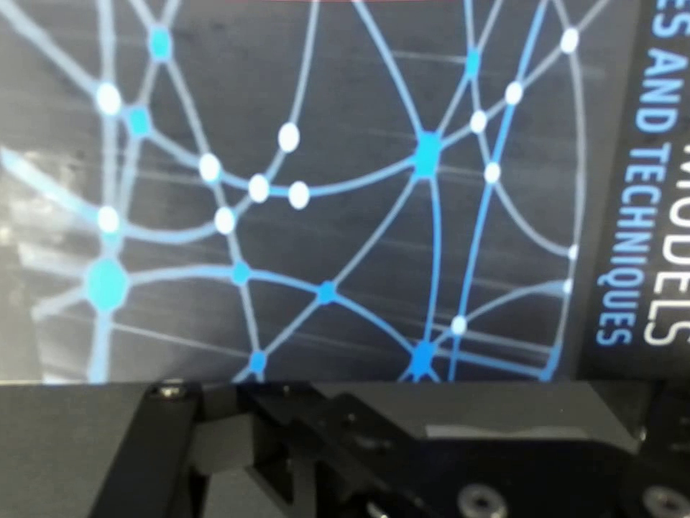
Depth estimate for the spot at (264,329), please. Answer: 10.3 cm
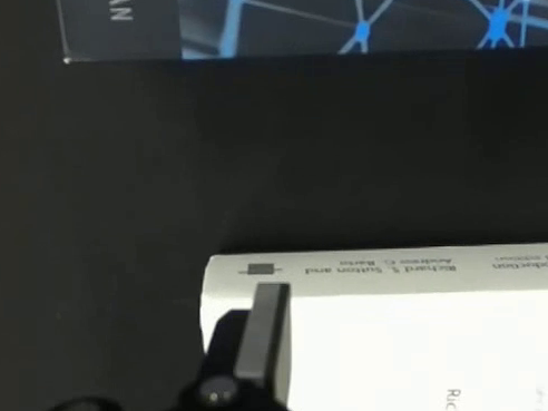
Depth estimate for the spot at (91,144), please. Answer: 24.7 cm
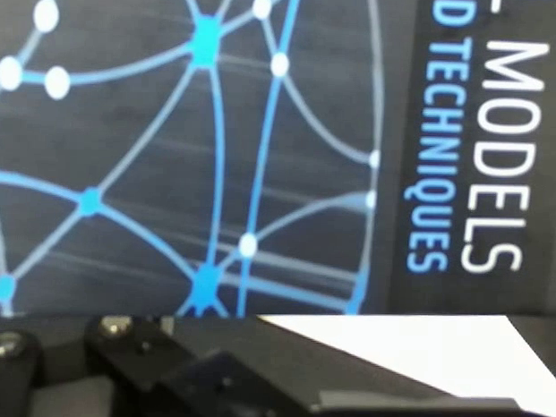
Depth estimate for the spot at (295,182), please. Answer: 10.3 cm
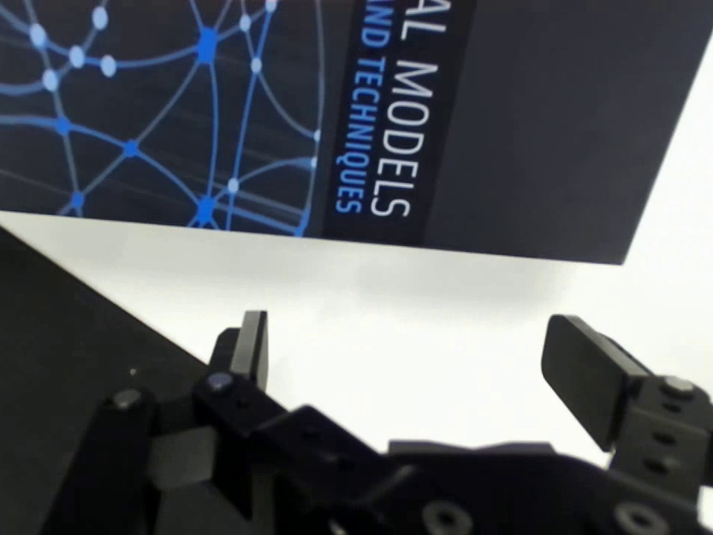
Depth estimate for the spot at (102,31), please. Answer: 11.8 cm
